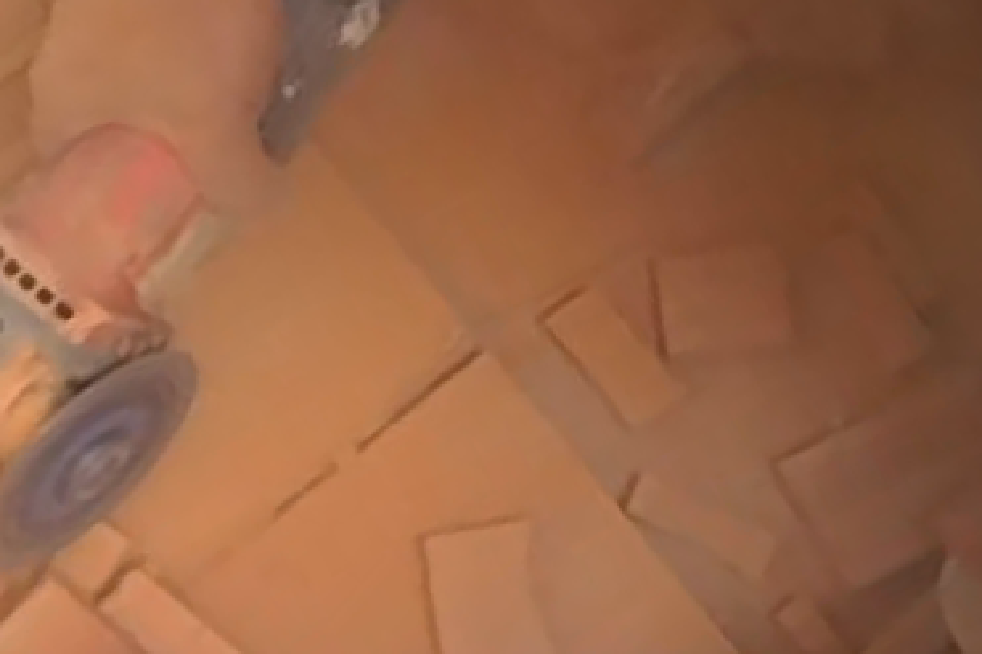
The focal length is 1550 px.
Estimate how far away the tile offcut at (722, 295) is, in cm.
66.9
